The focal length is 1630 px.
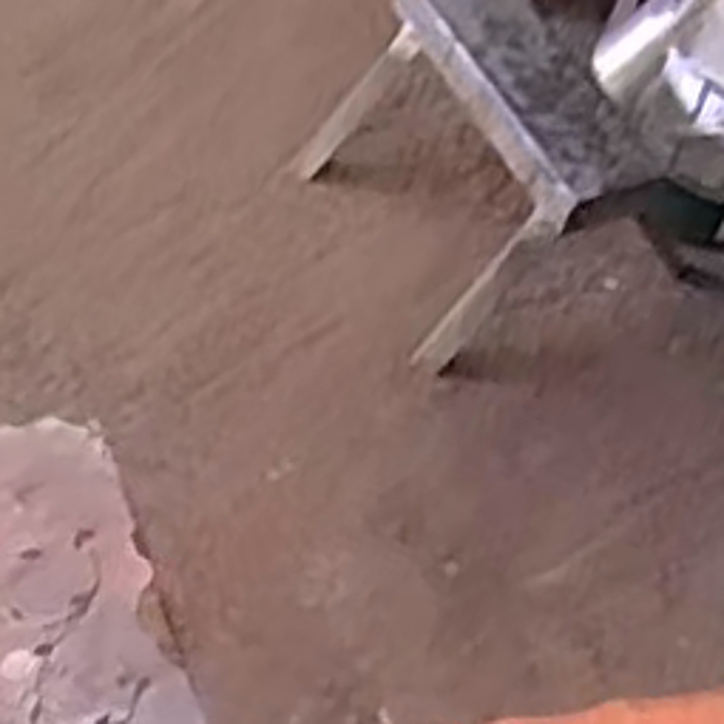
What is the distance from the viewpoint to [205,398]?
1482mm

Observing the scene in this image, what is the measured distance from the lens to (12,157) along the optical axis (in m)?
1.632

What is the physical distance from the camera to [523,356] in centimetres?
156.7

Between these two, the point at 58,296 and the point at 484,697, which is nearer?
the point at 484,697

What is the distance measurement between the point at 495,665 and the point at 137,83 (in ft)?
2.381

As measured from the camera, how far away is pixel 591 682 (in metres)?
1.363

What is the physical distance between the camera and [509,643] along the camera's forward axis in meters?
1.378

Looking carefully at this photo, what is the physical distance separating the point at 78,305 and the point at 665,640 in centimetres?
59.6

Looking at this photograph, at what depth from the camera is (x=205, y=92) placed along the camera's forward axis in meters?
1.695

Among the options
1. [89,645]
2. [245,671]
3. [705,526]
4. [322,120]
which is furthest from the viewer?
[322,120]

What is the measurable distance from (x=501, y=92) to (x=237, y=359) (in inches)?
13.50

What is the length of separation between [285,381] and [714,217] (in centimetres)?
45.0

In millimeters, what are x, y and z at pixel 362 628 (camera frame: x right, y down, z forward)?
(-1, 218, 1367)

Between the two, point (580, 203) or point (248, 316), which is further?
point (248, 316)

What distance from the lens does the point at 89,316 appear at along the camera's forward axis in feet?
4.934

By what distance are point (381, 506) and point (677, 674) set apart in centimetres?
27.8

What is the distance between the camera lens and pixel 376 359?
60.92 inches

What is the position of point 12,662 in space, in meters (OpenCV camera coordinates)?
(-0.135, 0.116, 0.629)

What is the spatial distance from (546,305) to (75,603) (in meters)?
0.998

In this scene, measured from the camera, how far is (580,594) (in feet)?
4.694

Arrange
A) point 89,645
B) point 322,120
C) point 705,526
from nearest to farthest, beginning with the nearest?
point 89,645, point 705,526, point 322,120

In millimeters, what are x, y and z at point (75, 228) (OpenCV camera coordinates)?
(-279, -129, 1571)

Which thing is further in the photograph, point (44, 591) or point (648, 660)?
point (648, 660)
